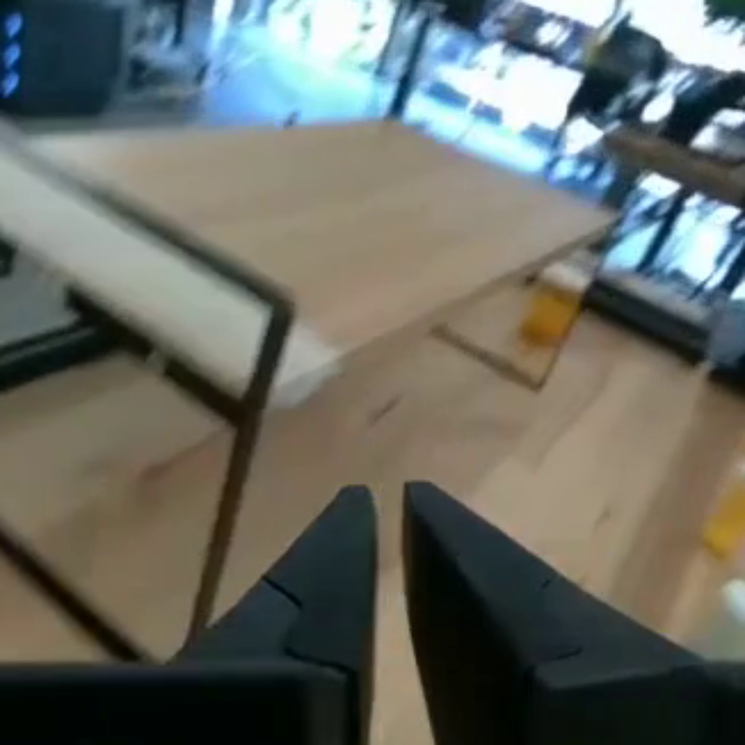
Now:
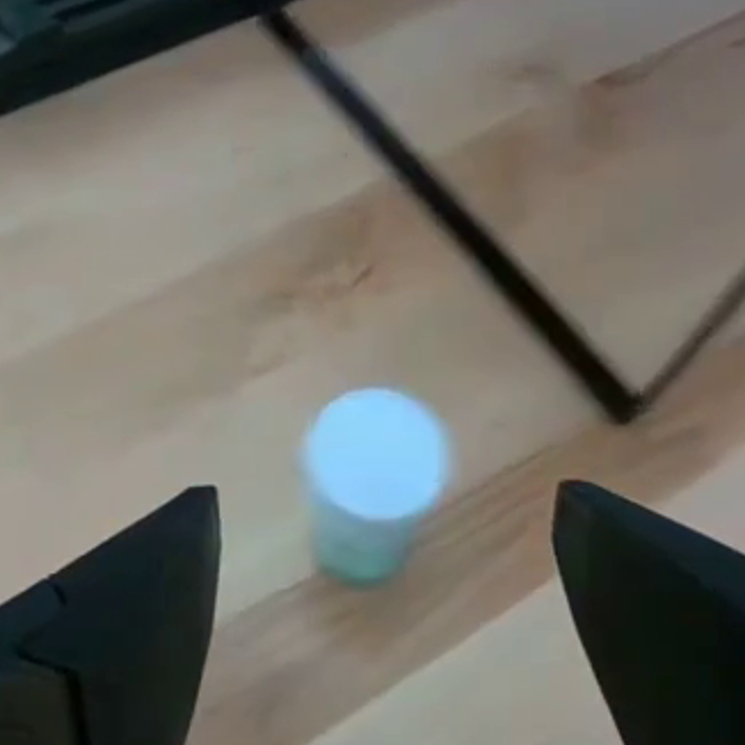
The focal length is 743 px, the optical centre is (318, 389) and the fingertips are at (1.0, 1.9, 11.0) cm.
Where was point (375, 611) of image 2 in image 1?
out of view
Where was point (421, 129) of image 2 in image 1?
[18, 515]
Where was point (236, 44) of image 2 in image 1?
out of view
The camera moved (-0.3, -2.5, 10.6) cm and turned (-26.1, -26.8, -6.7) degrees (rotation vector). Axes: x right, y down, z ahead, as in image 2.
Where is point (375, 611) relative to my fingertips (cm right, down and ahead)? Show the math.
In image 1: out of view, so can't triangulate
Estimated depth ≈ 18.9 cm
Right of the camera = (x − centre x) × depth / focal length = (375 − 318) × 18.9 / 743 = 1.4 cm
Down from the camera = (y − centre y) × depth / focal length = (611 − 389) × 18.9 / 743 = 5.6 cm
From the fingertips = (right, down, depth) − fingertips = (1.4, 5.6, 18.9) − (1.0, 1.9, 11.0) = (0.4, 3.7, 7.9) cm
If I closed now, would that point be between the fingertips? no
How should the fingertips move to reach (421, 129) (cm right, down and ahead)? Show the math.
In image 1: (18, 515)
Lens distortion: small, but the point shifts too little to triangulate reliably
Estimated depth ≈ 26.7 cm
Right of the camera = (x − centre x) × depth / focal length = (421 − 318) × 26.7 / 743 = 3.7 cm
Down from the camera = (y − centre y) × depth / focal length = (129 − 389) × 26.7 / 743 = -9.3 cm
From the fingertips = (right, down, depth) − fingertips = (3.7, -9.3, 26.7) − (1.0, 1.9, 11.0) = (2.7, -11.2, 15.7) cm
If I closed now, would that point be between the fingertips? no
